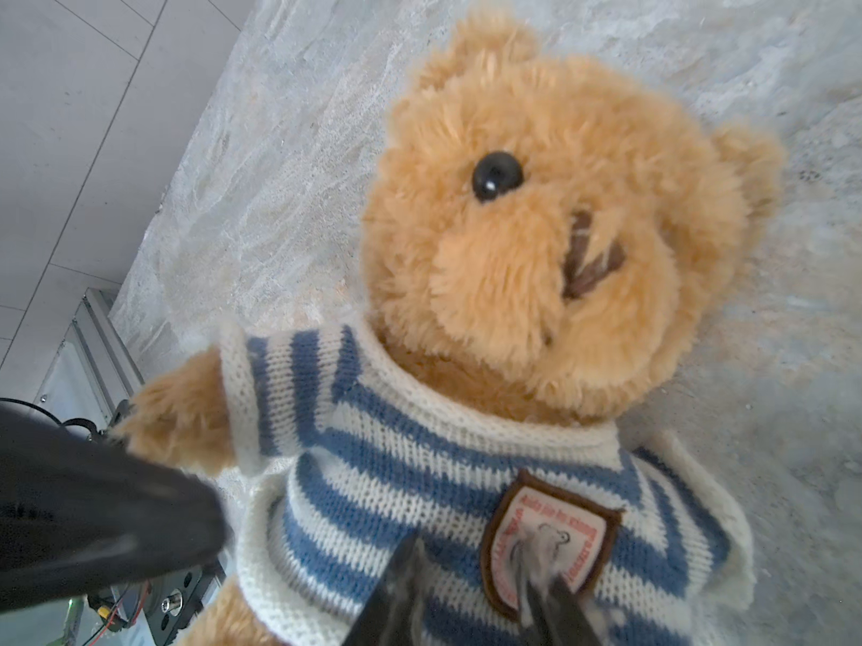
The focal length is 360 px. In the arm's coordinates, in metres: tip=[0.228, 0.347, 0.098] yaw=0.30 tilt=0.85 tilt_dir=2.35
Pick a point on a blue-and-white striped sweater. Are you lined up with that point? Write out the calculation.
Blue-and-white striped sweater: at (391, 448)
Spot straight below the gripper: (458, 556)
Gap right in the image ~ -0.014 m
Gap up in the image ~ 0.025 m
Image right, in the arm's axes = (cos(yaw), sin(yaw)) = (cos(0.30), sin(0.30)) = (0.955, 0.296)
Image up, in the arm's axes = (-sin(yaw), cos(yaw)) = (-0.296, 0.955)
Move = gap right * image right + gap up * image up = -0.014 * (0.955, 0.296) + 0.025 * (-0.296, 0.955) = (-0.021, 0.020) m
Goal = tip + move = (0.228, 0.347) + (-0.021, 0.020) = (0.207, 0.367) m
Length of the move = sqrt((-0.021)**2 + 0.020**2) = 0.029 m
Lined up (within 0.02 m)? 0.029 >= 0.02, so no
